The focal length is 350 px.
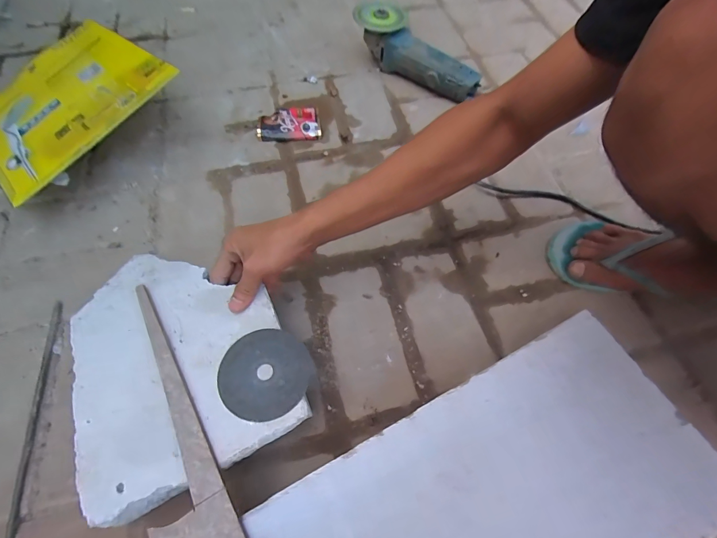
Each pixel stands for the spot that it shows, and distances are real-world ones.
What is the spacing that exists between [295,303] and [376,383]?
0.14 metres

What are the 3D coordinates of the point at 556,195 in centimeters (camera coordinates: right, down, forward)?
(30.4, -11.3, 53.0)

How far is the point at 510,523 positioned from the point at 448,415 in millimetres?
93

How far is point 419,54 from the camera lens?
609 mm

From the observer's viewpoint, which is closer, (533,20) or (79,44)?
(79,44)

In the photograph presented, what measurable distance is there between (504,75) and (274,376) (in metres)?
0.66

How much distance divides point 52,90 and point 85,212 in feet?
0.84

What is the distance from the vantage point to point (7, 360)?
406 millimetres

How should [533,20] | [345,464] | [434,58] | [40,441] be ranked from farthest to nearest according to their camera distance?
[533,20] → [434,58] → [40,441] → [345,464]

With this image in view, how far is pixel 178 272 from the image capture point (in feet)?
1.28

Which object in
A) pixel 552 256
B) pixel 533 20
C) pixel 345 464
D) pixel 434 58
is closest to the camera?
pixel 345 464

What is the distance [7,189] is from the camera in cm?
46.5

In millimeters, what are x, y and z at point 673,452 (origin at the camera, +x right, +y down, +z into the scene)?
(280, 163, 307)

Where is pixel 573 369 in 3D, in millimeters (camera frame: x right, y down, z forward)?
(212, 100, 341)

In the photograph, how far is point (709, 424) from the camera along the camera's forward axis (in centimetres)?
38.6

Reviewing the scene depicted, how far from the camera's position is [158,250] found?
488mm

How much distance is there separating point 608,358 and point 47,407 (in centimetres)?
60.2

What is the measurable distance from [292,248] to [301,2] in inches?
26.15

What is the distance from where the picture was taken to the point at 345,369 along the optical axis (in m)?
0.42

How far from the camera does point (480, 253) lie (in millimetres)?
490

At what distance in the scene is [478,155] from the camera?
35.6 centimetres

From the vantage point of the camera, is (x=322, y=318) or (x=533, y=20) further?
(x=533, y=20)

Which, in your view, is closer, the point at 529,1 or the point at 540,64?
the point at 540,64
